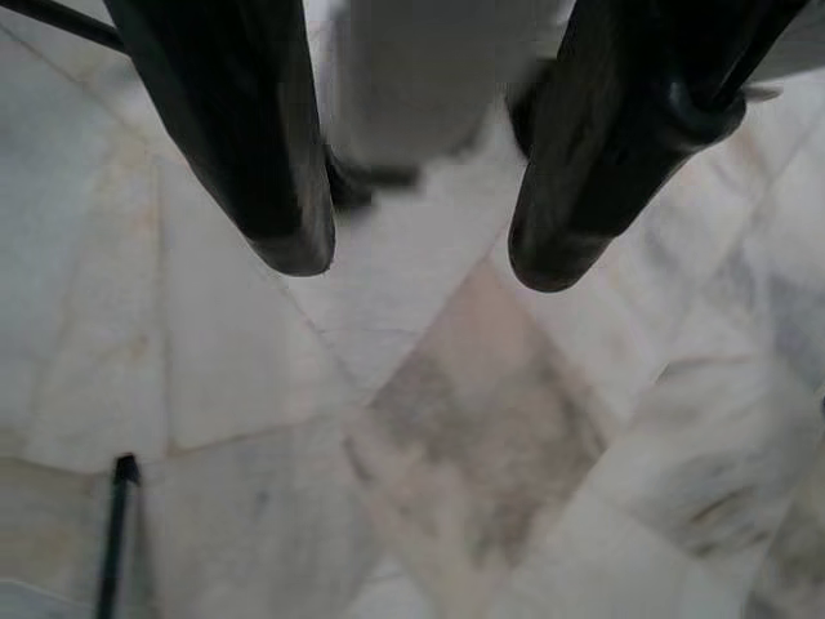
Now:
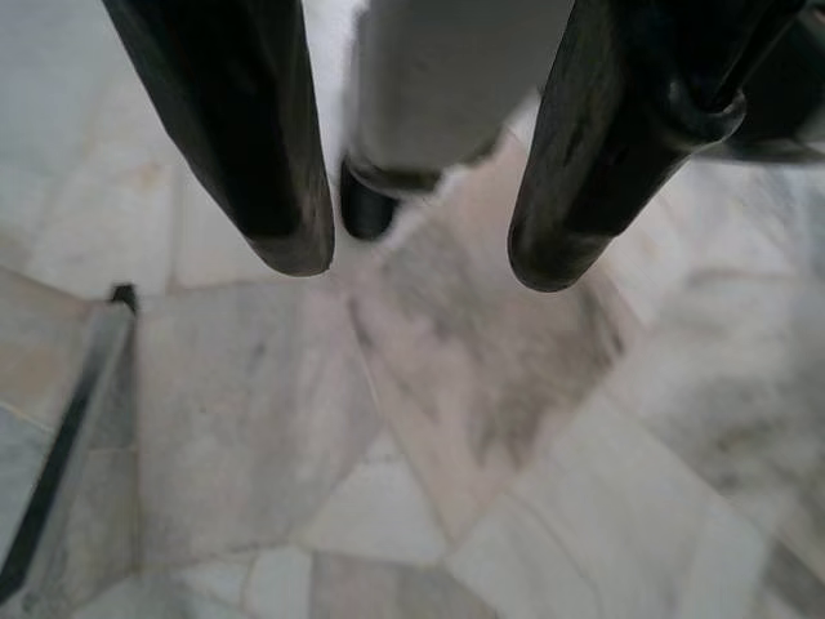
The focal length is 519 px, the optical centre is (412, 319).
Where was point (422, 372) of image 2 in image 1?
[418, 495]
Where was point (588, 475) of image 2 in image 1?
[577, 563]
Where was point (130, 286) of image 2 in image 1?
[132, 456]
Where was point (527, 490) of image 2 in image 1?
[523, 585]
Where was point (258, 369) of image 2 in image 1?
[263, 514]
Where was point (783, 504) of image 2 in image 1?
[753, 553]
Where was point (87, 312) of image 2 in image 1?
[91, 486]
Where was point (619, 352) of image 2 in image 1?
[600, 449]
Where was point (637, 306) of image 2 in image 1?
[615, 405]
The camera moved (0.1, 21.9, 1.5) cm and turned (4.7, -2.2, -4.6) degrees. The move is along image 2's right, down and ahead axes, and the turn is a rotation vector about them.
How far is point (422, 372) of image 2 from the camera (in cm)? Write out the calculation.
In image 1: (418, 495)
Lens distortion: small
Without the rotation = (418, 495) rotated by (-4.7, 2.2, 4.6) degrees = (422, 545)
Parallax in y = 545 − 372 = 173 px
Pixels from centre = 545 − 319 = 226 px
Depth = (focal length × move down − pixels from centre × move ahead) ÷ parallax = (519 × 21.9 − 226 × 1.5) ÷ 173 = (11366.1 − 339) ÷ 173 = 11027.1 ÷ 173 = 63.7 cm
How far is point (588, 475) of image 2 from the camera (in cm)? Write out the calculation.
In image 1: (577, 563)
Lens distortion: small
Without the rotation = (577, 563) rotated by (-4.7, 2.2, 4.6) degrees = (584, 635)
Parallax in y = 635 − 475 = 160 px
Pixels from centre = 635 − 319 = 316 px
Depth = (focal length × move down − pixels from centre × move ahead) ÷ parallax = (519 × 21.9 − 316 × 1.5) ÷ 160 = (11366.1 − 474) ÷ 160 = 10892.1 ÷ 160 = 68.1 cm
